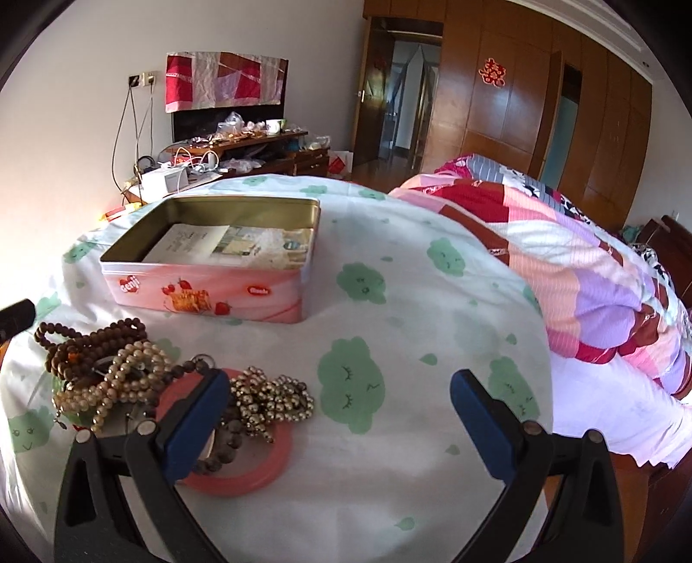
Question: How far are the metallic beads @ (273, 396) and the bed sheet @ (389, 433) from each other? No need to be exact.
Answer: About 7 cm

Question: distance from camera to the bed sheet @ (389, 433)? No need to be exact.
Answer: About 14 cm

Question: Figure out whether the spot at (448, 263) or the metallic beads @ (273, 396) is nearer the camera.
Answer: The metallic beads @ (273, 396)

